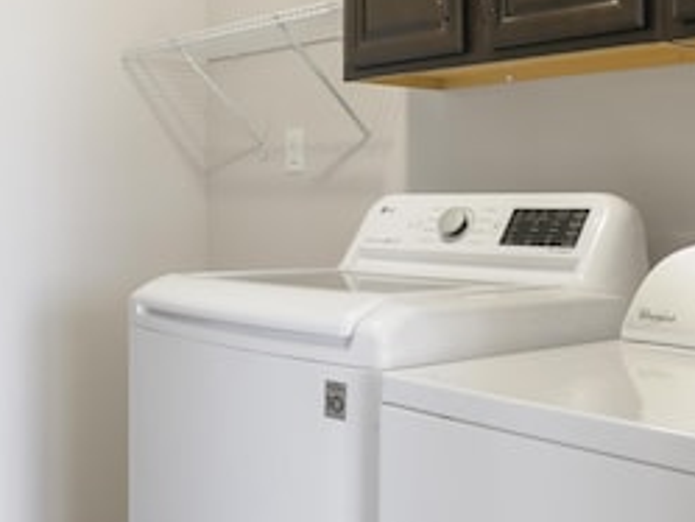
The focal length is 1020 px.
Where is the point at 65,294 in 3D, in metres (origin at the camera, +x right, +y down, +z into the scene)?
(-0.82, 0.10, 2.89)

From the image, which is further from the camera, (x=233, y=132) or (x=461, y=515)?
(x=233, y=132)

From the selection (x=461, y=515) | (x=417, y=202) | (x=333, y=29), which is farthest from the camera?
(x=333, y=29)

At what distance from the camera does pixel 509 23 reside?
185 cm

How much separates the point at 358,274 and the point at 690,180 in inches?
25.5

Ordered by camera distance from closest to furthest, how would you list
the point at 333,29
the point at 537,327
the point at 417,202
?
the point at 537,327 < the point at 417,202 < the point at 333,29

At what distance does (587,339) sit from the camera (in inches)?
68.1

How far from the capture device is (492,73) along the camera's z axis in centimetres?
214

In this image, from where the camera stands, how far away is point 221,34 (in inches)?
104

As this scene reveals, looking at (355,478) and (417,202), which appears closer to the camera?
(355,478)

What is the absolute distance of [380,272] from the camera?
2136 millimetres

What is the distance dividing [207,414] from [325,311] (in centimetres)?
33

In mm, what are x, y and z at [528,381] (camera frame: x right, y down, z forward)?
(227, 151, 1328)

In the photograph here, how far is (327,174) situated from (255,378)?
1.25 metres

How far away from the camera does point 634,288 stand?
1.87m

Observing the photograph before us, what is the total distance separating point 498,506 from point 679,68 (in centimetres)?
108

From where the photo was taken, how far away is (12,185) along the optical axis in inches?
109

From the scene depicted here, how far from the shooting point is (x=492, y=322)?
1.54 m

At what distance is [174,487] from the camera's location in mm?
1720

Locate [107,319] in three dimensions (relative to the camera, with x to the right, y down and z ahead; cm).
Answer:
(-72, 17, 297)

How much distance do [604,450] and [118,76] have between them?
222 centimetres

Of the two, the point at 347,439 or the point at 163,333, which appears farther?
the point at 163,333

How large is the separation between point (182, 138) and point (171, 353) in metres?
1.52
